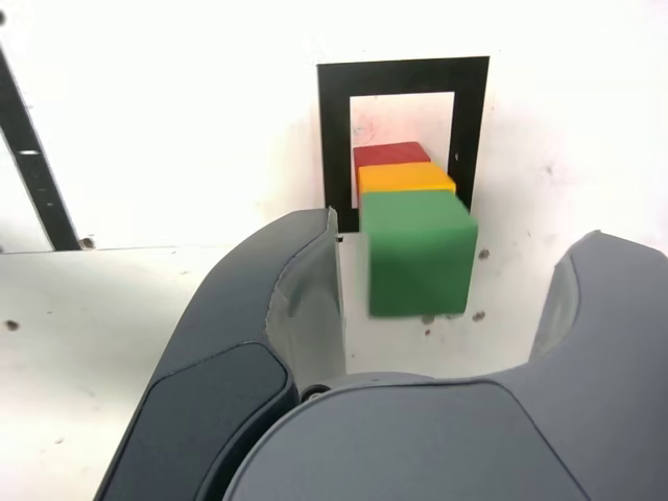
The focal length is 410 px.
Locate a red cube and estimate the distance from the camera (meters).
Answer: <389, 153>, 0.232 metres
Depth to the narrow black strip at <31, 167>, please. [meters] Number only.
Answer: 0.251
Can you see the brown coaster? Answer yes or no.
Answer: No
